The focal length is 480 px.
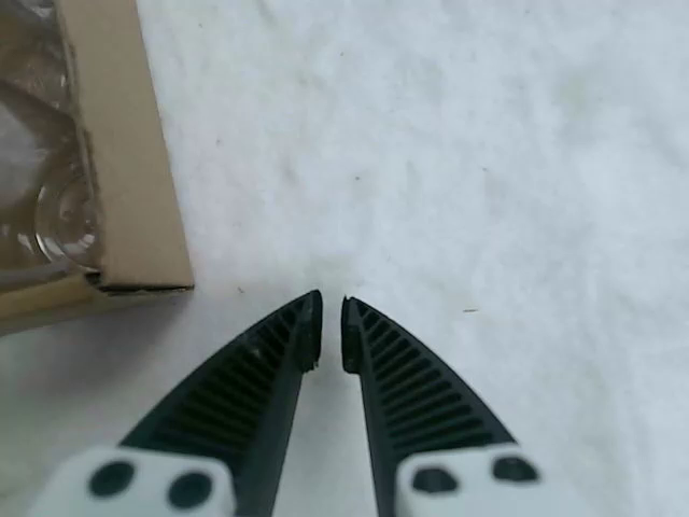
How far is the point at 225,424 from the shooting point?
88mm

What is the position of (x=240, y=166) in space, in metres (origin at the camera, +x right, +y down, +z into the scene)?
(-0.041, -0.033, 0.174)

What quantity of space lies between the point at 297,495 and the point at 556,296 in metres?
0.11

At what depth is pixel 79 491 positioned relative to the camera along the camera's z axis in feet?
0.23

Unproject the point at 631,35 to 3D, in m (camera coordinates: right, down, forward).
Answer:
(0.097, -0.079, 0.171)

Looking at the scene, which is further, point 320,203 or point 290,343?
point 320,203

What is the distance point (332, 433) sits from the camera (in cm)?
16.2

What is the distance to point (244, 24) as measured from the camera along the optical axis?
177mm

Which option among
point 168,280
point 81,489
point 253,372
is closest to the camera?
point 81,489

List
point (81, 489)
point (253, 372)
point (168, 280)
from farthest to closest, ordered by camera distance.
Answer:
point (168, 280)
point (253, 372)
point (81, 489)

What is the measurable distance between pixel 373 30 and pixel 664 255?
0.13 m

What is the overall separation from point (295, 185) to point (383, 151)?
34 mm

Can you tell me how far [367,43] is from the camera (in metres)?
0.18

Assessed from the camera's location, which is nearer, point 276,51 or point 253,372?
point 253,372

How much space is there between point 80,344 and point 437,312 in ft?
0.41

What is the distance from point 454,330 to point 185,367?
0.09 m

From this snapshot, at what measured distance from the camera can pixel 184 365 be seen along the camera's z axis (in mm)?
167

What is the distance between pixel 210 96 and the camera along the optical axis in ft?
0.58

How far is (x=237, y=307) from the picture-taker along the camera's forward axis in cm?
16.8

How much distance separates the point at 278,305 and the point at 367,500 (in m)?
0.07

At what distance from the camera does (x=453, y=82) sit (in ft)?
0.57

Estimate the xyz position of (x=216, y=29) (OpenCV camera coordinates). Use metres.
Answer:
(-0.050, -0.084, 0.178)
